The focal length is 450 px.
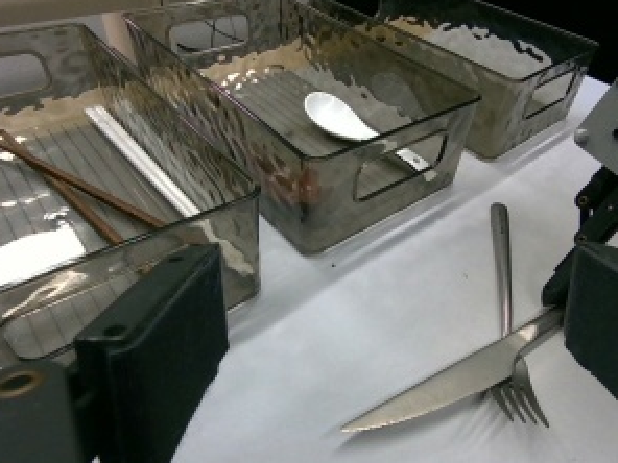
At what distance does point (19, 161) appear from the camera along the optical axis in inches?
14.05

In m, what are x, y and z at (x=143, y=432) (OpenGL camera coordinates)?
(-0.025, -0.030, -0.071)

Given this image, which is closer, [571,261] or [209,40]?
[571,261]

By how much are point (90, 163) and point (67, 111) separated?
0.071 meters

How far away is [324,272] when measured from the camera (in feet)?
0.939

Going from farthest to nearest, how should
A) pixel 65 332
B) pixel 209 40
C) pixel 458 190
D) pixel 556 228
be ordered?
pixel 209 40 > pixel 458 190 > pixel 556 228 > pixel 65 332

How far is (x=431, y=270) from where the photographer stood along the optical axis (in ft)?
0.948

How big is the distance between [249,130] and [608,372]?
0.798 ft

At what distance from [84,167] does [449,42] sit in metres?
0.414

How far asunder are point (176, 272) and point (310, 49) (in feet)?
1.344

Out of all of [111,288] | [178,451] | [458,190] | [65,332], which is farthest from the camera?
[458,190]

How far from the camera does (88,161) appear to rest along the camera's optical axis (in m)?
0.359

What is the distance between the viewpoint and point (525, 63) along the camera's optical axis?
46.1 cm

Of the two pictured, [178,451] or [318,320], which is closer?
[178,451]

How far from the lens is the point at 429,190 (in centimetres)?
33.7

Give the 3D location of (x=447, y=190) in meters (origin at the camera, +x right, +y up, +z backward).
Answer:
(0.111, 0.032, -0.352)

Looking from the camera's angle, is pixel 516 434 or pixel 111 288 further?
pixel 111 288

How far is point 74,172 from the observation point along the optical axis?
13.74 inches

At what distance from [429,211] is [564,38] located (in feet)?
0.831

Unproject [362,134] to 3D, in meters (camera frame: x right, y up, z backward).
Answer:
(0.046, 0.082, -0.383)

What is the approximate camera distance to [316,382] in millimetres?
231

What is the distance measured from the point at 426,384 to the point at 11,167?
325mm

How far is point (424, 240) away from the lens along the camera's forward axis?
310mm
